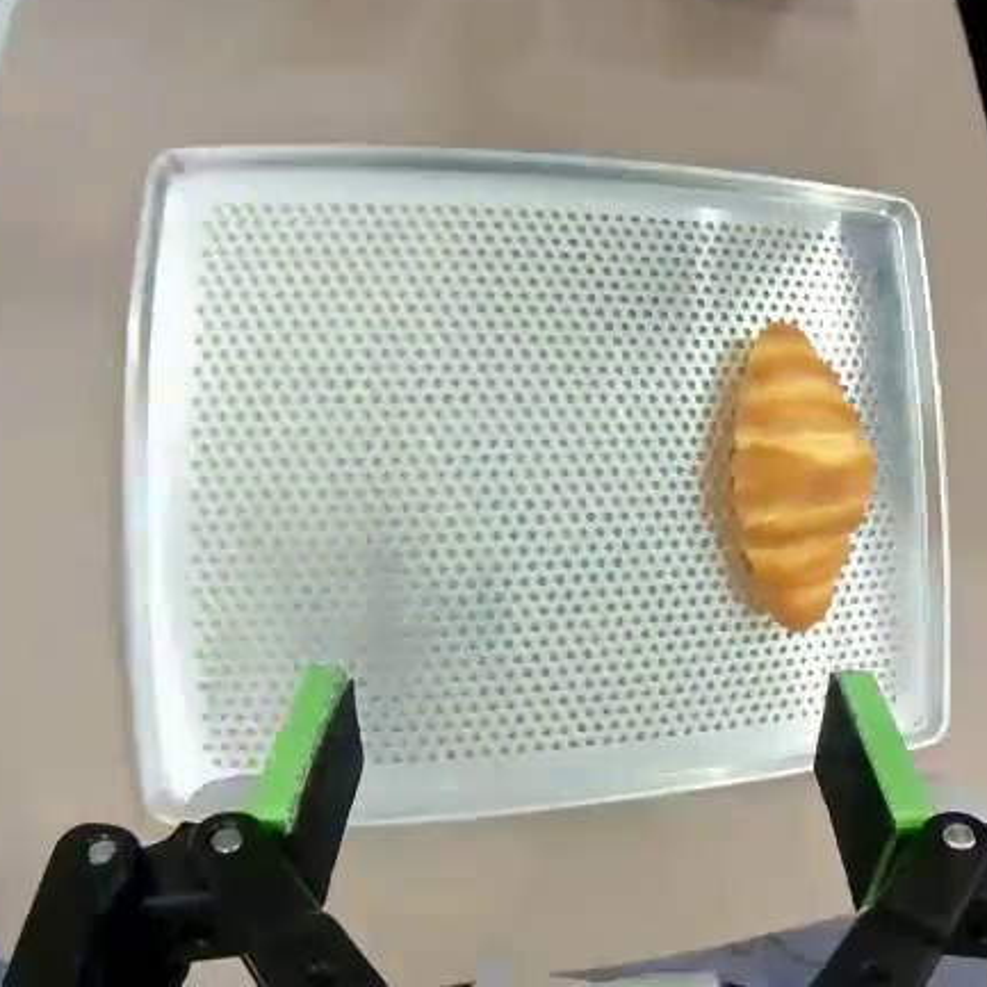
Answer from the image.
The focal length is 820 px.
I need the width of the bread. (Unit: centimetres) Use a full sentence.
The real-world width of the bread is close to 6.6cm.
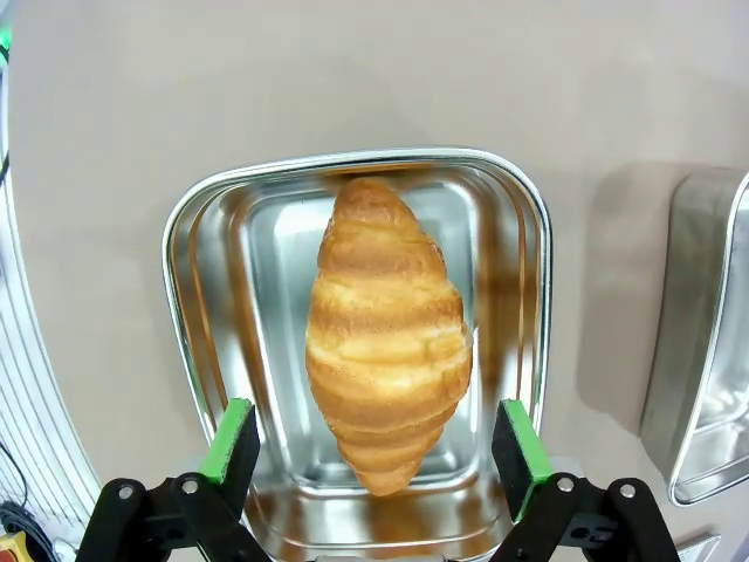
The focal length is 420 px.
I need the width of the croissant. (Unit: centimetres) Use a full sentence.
The real-world width of the croissant is close to 6.3cm.
